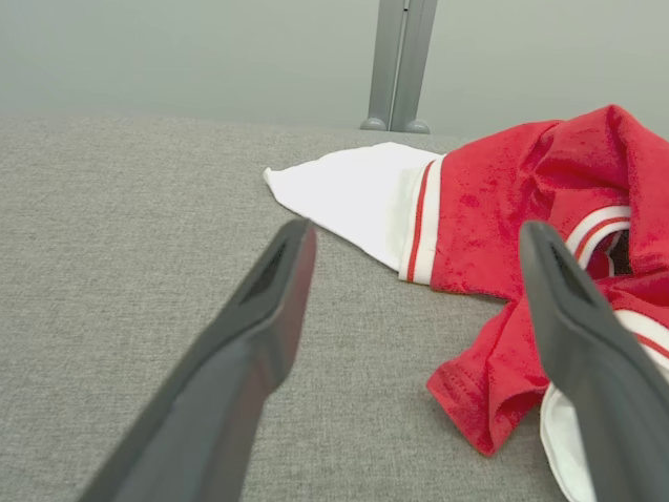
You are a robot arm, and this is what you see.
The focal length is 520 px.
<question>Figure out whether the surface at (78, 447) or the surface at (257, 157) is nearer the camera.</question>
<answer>The surface at (78, 447) is the nearer one.</answer>
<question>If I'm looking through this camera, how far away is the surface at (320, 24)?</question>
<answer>I'd estimate 65.5 centimeters.</answer>
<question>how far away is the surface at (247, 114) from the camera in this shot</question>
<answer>Around 73.7 centimeters.</answer>
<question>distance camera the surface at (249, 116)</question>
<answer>73.7 centimeters, roughly.</answer>
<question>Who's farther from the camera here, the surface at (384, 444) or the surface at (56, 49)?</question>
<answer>The surface at (56, 49), I'd say.</answer>
